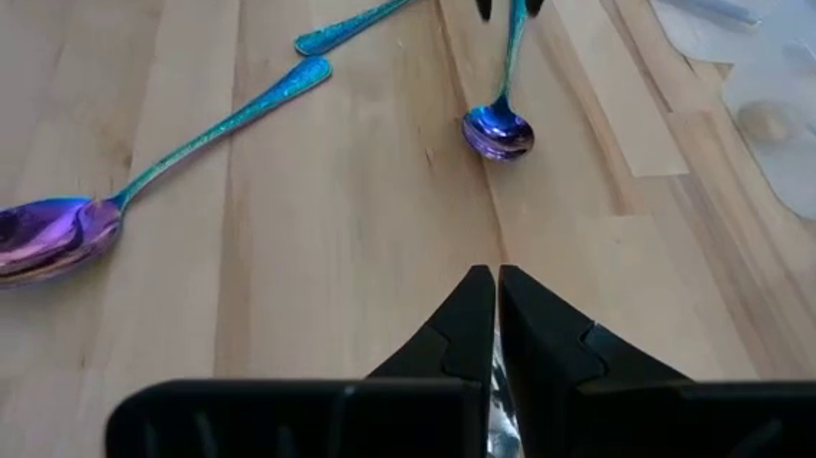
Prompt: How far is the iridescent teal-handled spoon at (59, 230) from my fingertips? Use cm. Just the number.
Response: 19.5

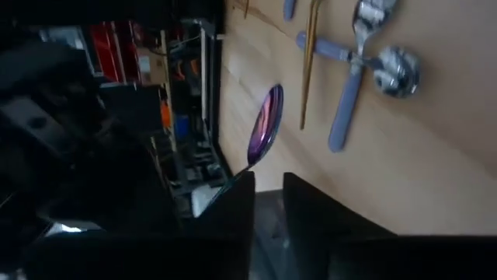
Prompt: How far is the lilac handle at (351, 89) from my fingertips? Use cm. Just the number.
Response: 15.9

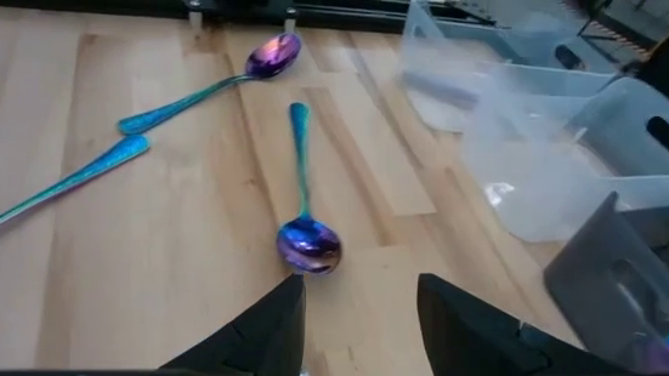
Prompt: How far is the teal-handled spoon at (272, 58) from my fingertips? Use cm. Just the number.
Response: 33.5

